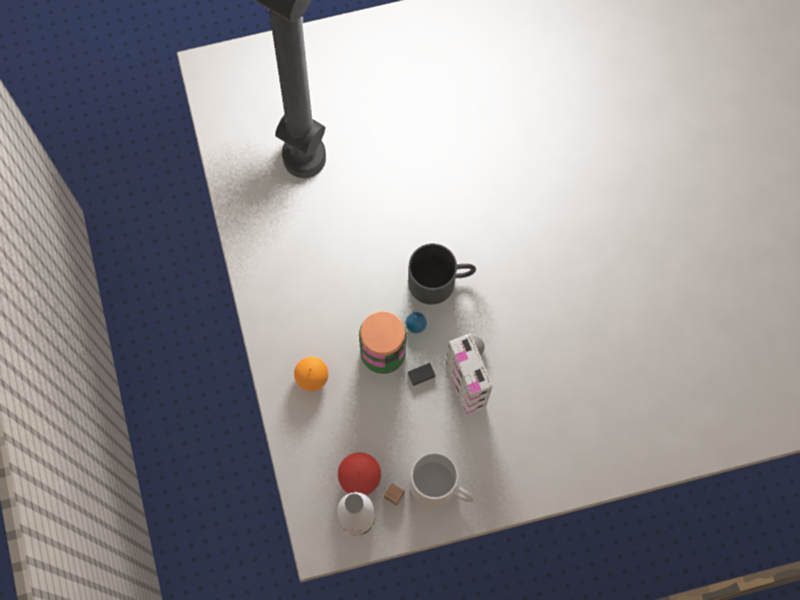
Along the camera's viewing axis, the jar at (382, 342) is 2.33 meters out.
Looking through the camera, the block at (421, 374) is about 2.44 meters away.
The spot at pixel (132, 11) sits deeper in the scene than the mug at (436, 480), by 1.02 meters.
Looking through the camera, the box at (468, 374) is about 2.28 meters away.
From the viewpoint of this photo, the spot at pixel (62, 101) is 3.35 meters away.
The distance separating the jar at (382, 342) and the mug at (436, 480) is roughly 0.27 meters.
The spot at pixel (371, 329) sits 2.34 meters from the camera.
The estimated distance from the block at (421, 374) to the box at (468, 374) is 0.18 meters.
